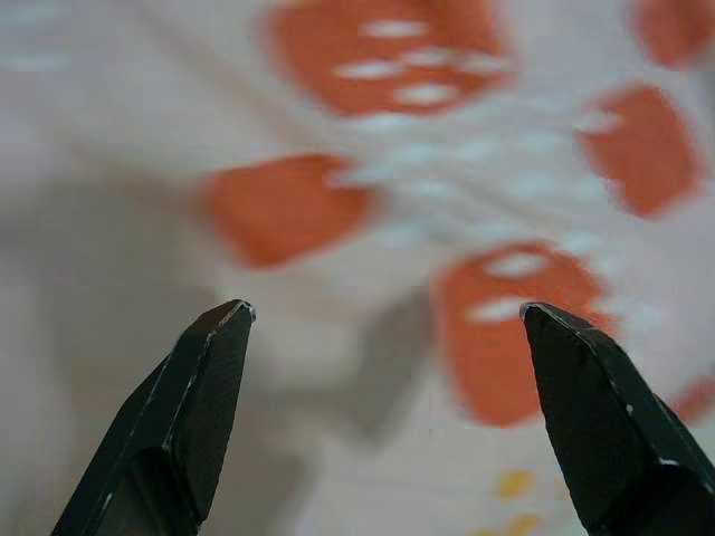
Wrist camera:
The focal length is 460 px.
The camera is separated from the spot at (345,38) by 15.9 cm.
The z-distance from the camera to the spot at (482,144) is 16.0 cm.
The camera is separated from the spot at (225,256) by 13.9 cm.
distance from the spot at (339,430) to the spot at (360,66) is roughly 12.4 cm
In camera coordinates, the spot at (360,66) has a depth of 15.7 cm.
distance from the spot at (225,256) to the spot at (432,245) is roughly 6.8 cm
